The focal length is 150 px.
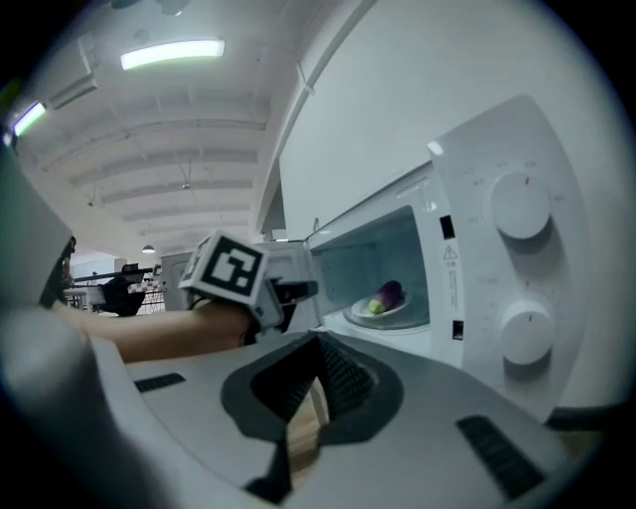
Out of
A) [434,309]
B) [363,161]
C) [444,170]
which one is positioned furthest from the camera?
[363,161]

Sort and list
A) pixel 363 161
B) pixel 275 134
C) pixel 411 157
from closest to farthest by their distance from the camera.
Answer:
pixel 411 157, pixel 363 161, pixel 275 134

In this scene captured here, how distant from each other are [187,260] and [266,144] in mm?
2804

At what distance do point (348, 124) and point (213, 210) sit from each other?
20.053 ft

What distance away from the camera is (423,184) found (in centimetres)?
12.5

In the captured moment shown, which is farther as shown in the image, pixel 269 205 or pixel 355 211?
pixel 269 205

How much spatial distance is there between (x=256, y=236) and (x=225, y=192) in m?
1.860

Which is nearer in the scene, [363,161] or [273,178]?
[363,161]

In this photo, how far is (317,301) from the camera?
14.85 inches

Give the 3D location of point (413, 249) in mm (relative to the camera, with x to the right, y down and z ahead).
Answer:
(274, -23, 396)

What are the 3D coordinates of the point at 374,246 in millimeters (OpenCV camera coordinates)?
(187, -37, 500)

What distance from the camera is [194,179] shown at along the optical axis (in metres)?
3.186

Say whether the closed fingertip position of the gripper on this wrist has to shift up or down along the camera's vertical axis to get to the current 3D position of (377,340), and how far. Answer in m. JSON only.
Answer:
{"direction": "down", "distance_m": 0.084}

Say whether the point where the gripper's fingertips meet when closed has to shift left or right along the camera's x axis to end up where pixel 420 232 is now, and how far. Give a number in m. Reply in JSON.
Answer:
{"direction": "right", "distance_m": 0.115}

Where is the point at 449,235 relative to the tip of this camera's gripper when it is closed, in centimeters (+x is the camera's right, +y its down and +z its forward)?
(12.7, -7.3, 0.6)

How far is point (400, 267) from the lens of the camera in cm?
43.9

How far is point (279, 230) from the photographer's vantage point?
538.0 centimetres

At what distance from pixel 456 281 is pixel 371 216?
0.131 m

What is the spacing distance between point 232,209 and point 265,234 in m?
1.813

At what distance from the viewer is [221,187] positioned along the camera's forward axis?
12.886 ft

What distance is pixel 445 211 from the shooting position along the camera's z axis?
0.112 m

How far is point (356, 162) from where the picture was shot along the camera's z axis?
649 mm

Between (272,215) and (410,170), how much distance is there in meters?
4.187

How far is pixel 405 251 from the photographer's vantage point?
0.419 metres

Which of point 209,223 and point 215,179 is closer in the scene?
point 215,179

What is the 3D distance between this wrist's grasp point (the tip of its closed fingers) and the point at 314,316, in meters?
0.286

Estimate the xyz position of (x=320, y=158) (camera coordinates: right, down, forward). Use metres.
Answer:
(0.003, -0.677, 0.924)
